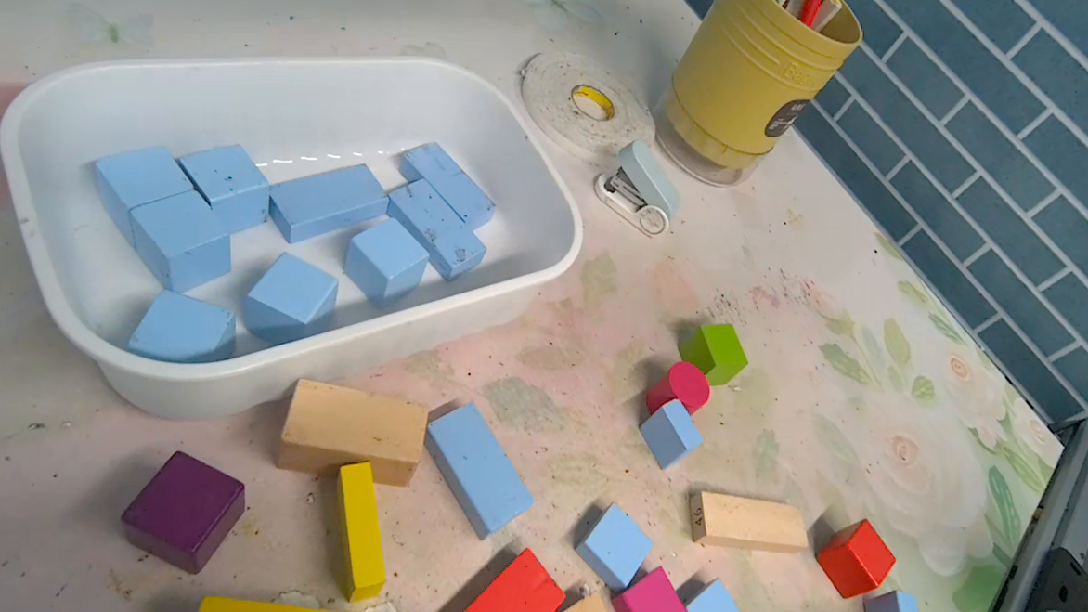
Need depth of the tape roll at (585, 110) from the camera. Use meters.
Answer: Around 0.533 meters.
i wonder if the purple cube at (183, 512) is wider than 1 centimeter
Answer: Yep
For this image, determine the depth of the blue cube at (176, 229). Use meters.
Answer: 0.292 meters from the camera.
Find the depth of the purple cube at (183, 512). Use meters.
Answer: The camera is 0.238 meters from the purple cube at (183, 512).
